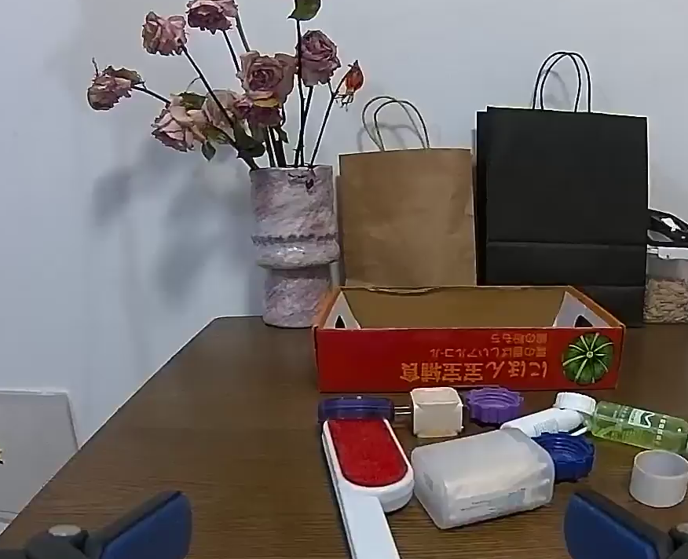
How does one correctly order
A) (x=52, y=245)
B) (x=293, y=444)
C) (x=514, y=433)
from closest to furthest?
(x=514, y=433) → (x=293, y=444) → (x=52, y=245)

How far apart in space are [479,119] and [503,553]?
2.295 ft

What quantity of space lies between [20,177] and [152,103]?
30.5 cm

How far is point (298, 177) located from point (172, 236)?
29.1 centimetres

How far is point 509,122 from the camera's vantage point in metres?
0.813

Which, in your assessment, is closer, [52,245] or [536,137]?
[536,137]

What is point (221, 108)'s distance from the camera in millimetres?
836

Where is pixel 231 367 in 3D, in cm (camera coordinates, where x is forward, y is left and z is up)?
(71.3, 14.0, -10.6)

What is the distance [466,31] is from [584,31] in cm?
20.3

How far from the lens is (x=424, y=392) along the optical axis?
0.519 metres

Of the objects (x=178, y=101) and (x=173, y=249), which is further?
(x=173, y=249)

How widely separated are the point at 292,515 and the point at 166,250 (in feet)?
2.310

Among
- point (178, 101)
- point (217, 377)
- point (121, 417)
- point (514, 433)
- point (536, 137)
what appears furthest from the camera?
point (536, 137)

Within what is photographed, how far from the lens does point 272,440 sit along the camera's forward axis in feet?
1.661

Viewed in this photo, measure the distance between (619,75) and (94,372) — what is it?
1.091m

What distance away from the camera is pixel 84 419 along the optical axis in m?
1.071

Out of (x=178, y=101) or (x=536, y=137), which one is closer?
(x=178, y=101)

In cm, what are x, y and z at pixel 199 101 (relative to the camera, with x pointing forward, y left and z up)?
(83.6, 21.6, 27.0)

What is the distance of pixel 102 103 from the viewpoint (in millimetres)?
791

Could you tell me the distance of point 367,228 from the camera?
90.7cm

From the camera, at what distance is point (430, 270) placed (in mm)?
879

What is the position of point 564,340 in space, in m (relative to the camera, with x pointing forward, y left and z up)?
(0.573, -0.227, -0.060)

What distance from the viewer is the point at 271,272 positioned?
0.885 meters
